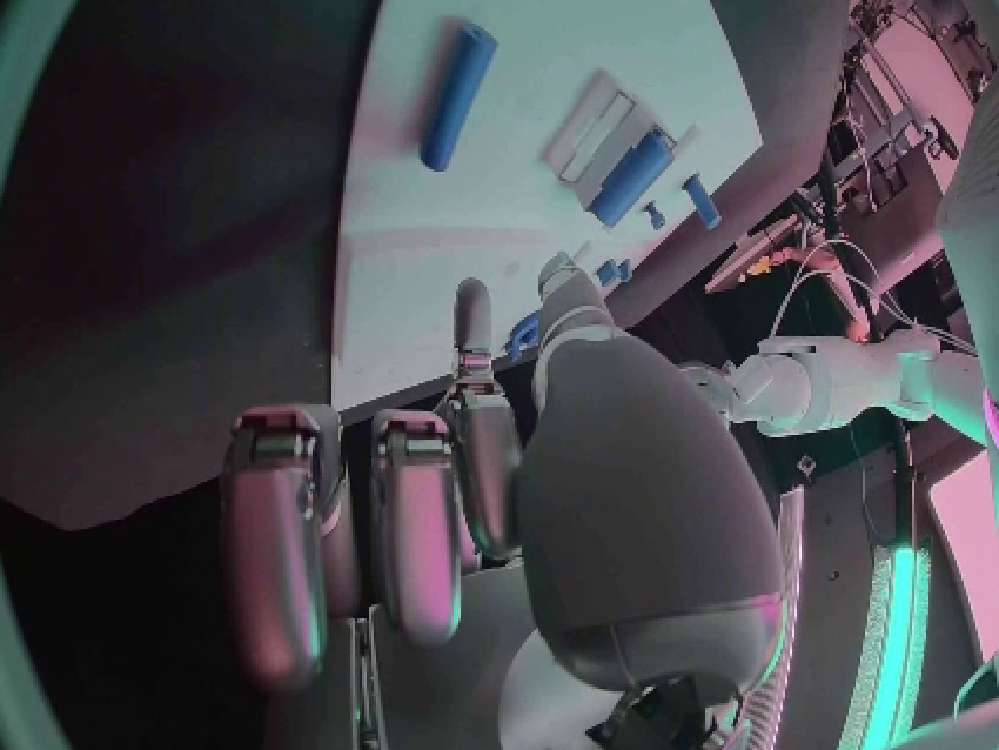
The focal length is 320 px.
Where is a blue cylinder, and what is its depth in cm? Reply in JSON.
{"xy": [649, 156], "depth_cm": 16.2}
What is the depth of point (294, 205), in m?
0.110
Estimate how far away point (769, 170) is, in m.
0.353
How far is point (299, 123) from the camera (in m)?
0.085
